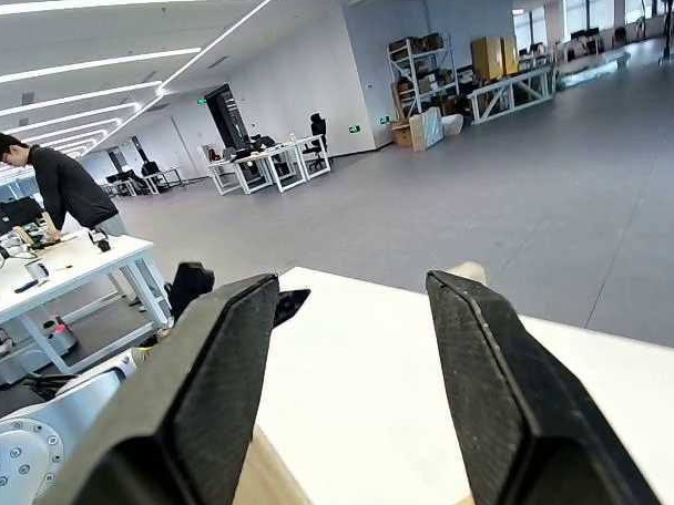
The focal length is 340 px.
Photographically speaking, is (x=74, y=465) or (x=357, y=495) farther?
(x=357, y=495)

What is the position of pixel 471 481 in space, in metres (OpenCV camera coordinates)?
(0.027, 0.046, 0.066)

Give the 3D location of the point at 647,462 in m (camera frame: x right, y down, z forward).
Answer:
(0.286, 0.193, 0.290)

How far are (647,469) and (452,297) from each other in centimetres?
38.0

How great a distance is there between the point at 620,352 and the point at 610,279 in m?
1.588

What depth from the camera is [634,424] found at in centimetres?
32.4

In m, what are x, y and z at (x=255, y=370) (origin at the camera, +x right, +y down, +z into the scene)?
(-0.019, 0.028, 0.079)

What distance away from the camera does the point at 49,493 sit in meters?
0.049

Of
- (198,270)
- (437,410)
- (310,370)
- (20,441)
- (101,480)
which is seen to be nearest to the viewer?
(101,480)

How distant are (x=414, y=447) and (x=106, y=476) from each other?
15.58 inches

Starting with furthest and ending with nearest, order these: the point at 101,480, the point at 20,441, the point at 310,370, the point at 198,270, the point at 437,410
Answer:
the point at 310,370 > the point at 437,410 > the point at 198,270 > the point at 20,441 > the point at 101,480

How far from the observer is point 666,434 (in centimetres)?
30.5

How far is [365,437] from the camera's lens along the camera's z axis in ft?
1.329

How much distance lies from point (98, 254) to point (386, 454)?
193.4 centimetres

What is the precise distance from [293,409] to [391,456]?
0.165m

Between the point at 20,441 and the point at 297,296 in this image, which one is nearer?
the point at 20,441

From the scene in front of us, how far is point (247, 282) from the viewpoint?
0.276 ft

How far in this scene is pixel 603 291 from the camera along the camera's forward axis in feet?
5.158

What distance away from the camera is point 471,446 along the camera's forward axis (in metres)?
0.066

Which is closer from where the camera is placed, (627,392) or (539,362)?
(539,362)

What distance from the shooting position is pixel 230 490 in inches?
2.66

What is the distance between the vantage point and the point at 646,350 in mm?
393

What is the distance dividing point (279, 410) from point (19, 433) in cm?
32.7
